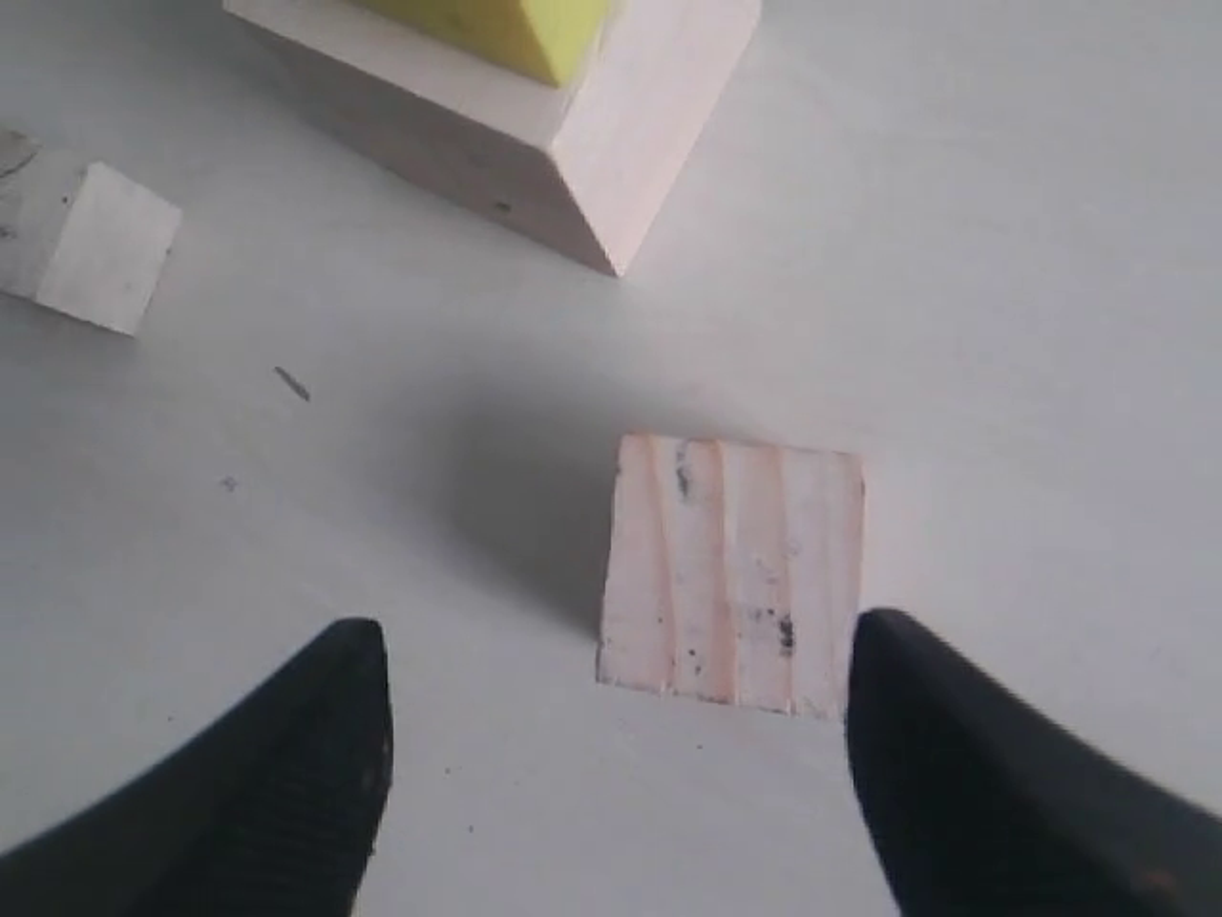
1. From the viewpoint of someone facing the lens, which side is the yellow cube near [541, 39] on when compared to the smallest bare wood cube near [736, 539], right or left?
right
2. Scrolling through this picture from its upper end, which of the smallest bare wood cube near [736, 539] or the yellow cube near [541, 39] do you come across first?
the yellow cube
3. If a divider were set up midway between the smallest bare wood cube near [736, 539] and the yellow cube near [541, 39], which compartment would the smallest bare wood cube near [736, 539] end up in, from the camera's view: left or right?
right
